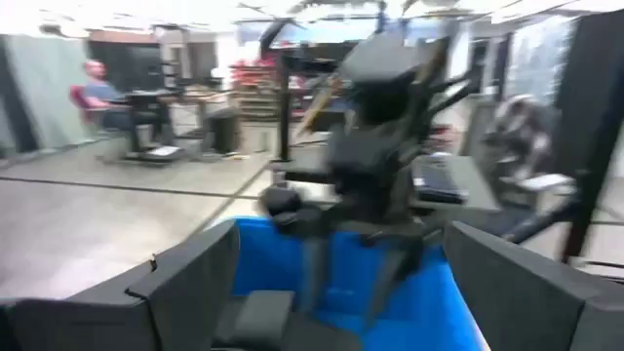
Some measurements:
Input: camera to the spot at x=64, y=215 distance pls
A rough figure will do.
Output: approx. 10ft
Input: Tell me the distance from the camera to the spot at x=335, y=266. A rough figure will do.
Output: approx. 2ft
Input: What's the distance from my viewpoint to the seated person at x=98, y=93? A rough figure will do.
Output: approx. 14ft
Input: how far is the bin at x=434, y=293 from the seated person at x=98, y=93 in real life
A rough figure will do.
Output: approx. 17ft
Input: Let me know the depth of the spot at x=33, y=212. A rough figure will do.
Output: approx. 10ft
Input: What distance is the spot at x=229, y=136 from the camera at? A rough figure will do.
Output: approx. 16ft
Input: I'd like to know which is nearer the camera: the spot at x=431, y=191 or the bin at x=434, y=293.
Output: the bin at x=434, y=293
